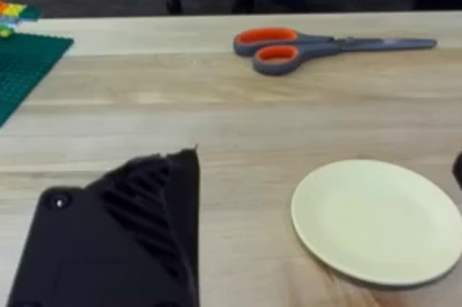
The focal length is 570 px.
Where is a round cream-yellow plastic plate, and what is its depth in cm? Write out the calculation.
Pixel: (379, 223)
Opposite edges: (293, 194), (461, 250)
Apparent size = √((461 − 293)² + (250 − 194)²) = 177 px
True size ≈ 11.4 cm
Distance from the camera = focal length × true size / apparent size = 570 × 11.4 / 177 = 36.7 cm
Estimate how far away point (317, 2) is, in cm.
271.5
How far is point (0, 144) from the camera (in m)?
0.475
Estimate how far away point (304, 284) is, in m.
0.356
